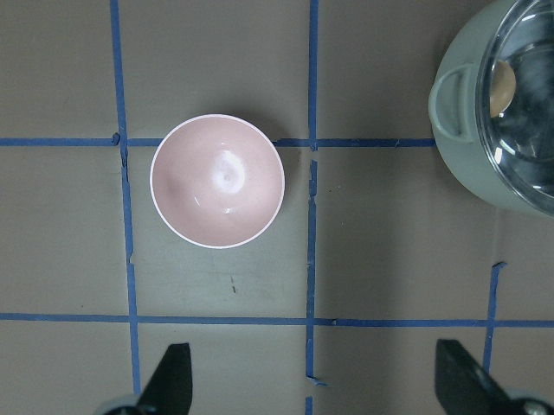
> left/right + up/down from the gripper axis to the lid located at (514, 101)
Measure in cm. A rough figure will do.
To center the lid located at (514, 101) on the tool axis, the gripper moves 24 cm right and 14 cm up.
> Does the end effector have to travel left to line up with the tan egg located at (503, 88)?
nope
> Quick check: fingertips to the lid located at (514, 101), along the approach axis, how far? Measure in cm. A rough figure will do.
Still 30 cm.
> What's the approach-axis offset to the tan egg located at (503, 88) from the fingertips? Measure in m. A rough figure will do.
0.27 m forward.
